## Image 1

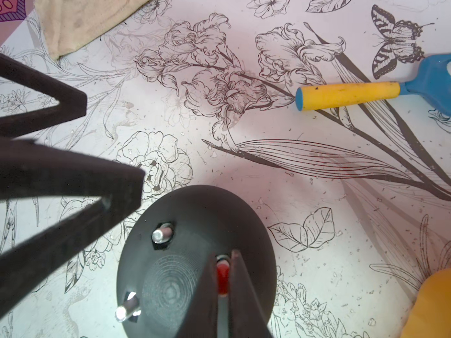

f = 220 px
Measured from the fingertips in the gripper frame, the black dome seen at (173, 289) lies 0.027m to the left, 0.032m down and 0.009m forward.
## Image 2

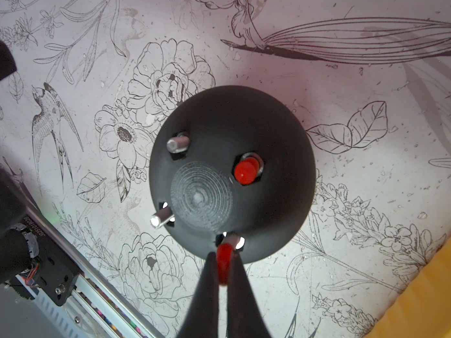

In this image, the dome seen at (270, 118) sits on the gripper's right.
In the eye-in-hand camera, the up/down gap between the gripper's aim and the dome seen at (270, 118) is 0.043m up.
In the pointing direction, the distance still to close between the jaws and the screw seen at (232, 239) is 0.015m.
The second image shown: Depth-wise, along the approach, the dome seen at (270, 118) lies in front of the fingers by 0.054m.
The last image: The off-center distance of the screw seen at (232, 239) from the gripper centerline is 0.005m to the right.
